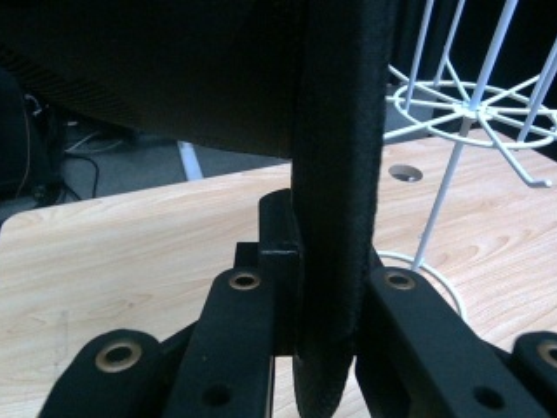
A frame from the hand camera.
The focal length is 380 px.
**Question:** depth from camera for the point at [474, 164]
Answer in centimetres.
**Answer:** 59.7 centimetres

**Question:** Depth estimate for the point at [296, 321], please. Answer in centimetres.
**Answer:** 8.5 centimetres

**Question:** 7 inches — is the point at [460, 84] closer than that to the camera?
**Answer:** no

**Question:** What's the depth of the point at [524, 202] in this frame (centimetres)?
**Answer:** 51.9 centimetres

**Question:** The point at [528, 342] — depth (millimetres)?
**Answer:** 62 millimetres

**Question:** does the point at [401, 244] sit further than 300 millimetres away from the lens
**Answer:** yes

